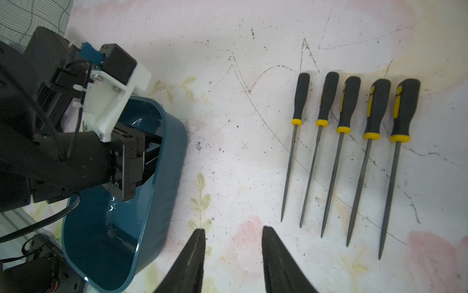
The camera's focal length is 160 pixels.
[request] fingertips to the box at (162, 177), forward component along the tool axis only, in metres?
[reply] 0.110 metres
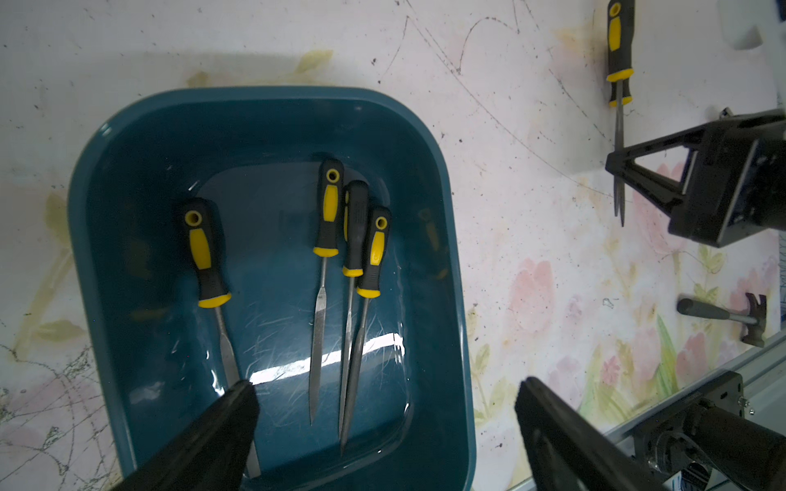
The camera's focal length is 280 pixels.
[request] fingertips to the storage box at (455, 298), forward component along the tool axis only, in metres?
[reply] 0.064 metres
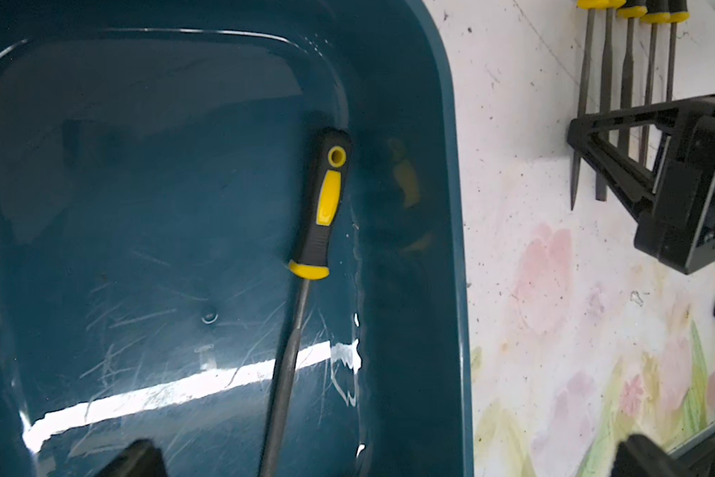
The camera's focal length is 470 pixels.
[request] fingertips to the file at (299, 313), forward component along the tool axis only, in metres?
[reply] 0.103 metres
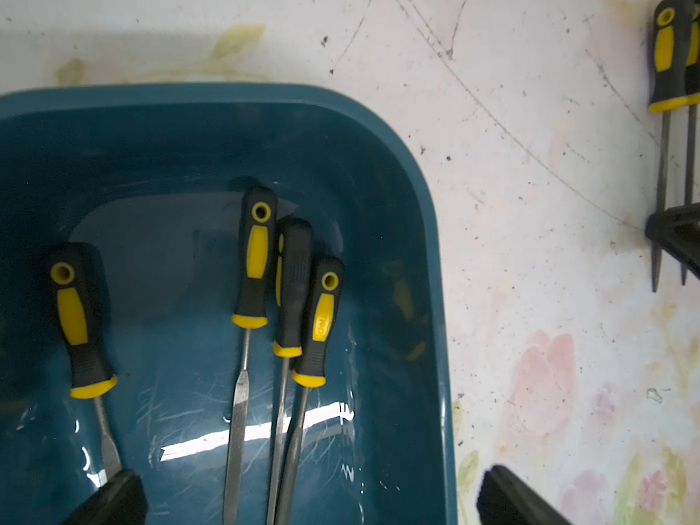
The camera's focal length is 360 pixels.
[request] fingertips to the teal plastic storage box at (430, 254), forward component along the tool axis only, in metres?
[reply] 0.058 metres
